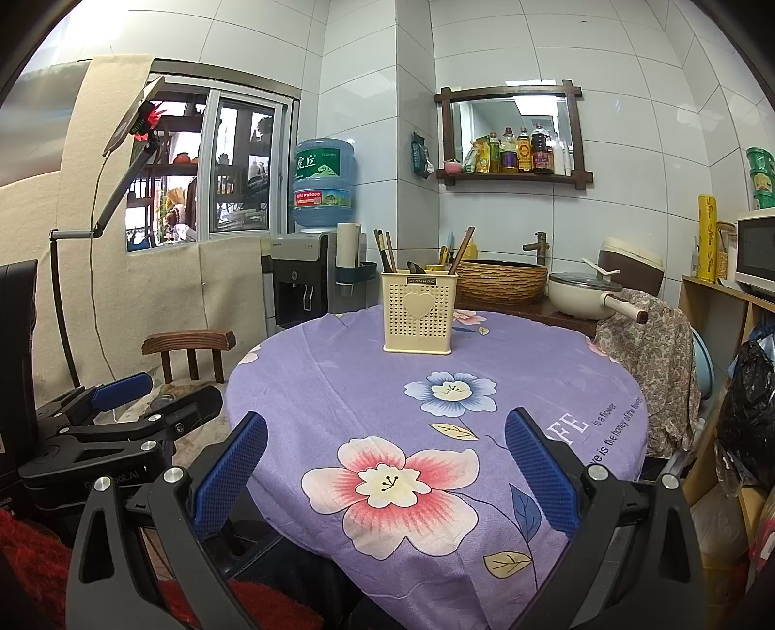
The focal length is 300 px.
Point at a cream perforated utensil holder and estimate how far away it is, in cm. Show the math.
Location: (418, 303)
Edge pixels: (383, 310), (453, 313)
Span in pixels = sqrt((453 - 383)**2 + (313 - 310)**2) = 70 px
Actual span ~ 13.3 cm
Distance = focal length * actual span / span in pixels = 300 * 13.3 / 70 = 57.0 cm
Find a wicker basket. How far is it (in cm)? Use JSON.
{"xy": [483, 281], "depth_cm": 101.2}
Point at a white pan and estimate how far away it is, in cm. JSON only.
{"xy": [582, 296], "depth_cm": 78.7}
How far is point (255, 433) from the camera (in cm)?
9.8
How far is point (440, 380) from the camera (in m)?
0.464
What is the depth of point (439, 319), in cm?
56.0
